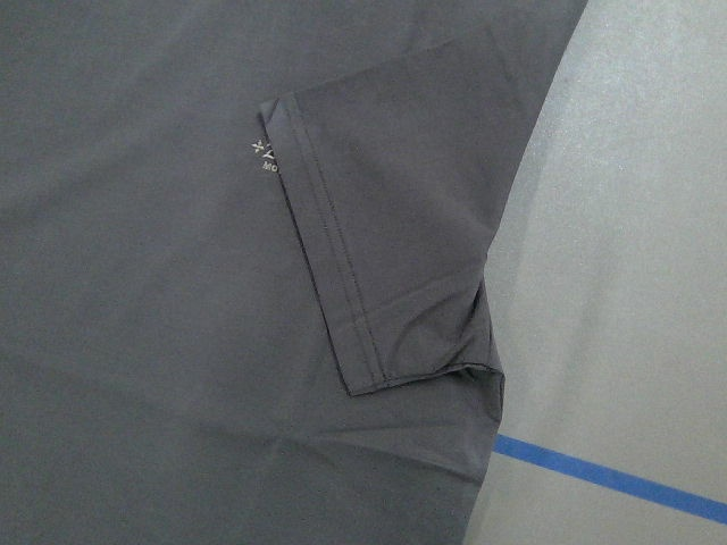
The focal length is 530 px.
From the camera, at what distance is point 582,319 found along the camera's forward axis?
28.2 cm

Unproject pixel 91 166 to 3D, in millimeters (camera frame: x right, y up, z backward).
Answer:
(-164, 63, -316)

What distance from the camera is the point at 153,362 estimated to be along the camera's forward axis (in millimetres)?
301

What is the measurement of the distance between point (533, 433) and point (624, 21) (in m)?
0.234

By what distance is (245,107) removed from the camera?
0.310 meters

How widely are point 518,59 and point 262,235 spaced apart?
17.5 centimetres

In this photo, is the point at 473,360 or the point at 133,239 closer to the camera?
the point at 473,360

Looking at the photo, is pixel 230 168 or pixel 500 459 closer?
pixel 500 459

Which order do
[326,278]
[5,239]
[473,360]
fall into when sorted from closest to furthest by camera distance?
[473,360]
[326,278]
[5,239]

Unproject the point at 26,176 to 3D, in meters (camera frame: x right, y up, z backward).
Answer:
(-0.206, 0.057, -0.319)

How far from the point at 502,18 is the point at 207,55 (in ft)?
0.573

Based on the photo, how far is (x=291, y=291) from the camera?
0.297 meters

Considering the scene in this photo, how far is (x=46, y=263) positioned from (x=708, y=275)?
0.373m

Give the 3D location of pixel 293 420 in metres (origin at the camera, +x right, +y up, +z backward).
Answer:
(-0.039, -0.083, -0.290)

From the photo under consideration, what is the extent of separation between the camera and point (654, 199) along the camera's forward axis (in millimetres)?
284

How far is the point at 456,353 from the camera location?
275 mm

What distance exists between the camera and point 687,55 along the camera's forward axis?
0.949 feet

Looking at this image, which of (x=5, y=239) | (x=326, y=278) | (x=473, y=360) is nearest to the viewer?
(x=473, y=360)

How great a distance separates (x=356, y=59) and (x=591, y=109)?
136 millimetres

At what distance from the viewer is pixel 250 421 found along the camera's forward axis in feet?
0.958

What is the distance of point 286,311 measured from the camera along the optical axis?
0.296 m

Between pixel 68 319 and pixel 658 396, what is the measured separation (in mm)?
331
